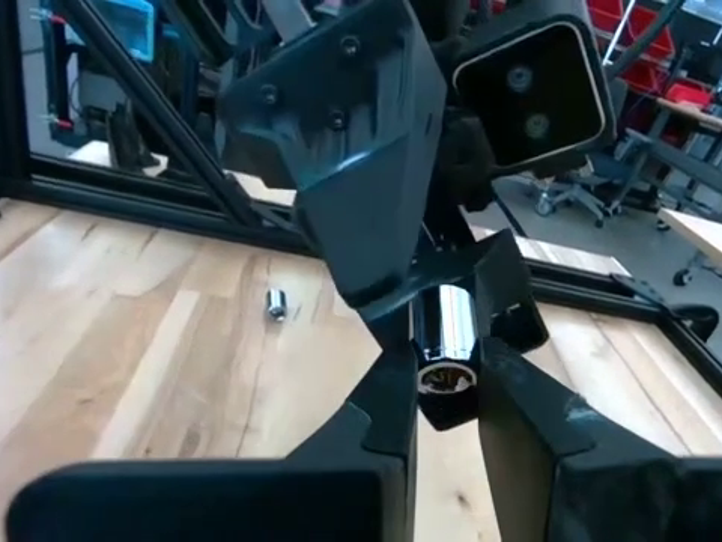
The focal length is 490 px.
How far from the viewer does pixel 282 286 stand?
17.89 inches

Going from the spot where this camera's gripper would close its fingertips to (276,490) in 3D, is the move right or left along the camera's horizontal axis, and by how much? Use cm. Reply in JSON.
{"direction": "left", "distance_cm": 2.5}

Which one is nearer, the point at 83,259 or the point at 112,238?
the point at 83,259

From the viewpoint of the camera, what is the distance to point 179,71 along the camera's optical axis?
2138mm

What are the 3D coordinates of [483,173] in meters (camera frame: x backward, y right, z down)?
(-0.173, 0.045, -0.035)

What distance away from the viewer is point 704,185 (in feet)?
10.441

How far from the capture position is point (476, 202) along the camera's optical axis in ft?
0.587

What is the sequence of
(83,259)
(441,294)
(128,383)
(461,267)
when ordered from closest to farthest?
(441,294)
(461,267)
(128,383)
(83,259)

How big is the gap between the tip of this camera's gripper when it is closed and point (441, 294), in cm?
1.4

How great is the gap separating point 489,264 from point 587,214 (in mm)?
4045

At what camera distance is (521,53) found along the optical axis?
0.510 feet

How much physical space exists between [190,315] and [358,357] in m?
0.137

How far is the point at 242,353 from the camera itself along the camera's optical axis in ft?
1.207

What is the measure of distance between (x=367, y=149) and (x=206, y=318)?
0.309 m

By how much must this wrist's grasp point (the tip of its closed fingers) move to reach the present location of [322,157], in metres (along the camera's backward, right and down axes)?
(-0.017, -0.028, -0.048)

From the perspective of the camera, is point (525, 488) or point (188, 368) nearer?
point (525, 488)

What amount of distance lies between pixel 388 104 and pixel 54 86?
2484 millimetres

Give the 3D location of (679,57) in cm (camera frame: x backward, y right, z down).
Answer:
(-370.2, 255.9, -171.4)

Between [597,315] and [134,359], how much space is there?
1.617ft

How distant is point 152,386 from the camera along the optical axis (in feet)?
1.055

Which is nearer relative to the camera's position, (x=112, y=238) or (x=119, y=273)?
(x=119, y=273)

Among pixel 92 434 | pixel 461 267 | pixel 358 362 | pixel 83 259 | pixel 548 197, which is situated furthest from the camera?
pixel 548 197

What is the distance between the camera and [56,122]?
2155mm

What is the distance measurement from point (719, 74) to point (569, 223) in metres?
1.824

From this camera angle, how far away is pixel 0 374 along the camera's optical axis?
304 mm

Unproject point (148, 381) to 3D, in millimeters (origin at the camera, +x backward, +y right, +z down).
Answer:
(-325, -137, 72)

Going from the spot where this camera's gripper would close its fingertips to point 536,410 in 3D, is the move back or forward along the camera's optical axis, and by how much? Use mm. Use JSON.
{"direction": "back", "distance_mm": 38}
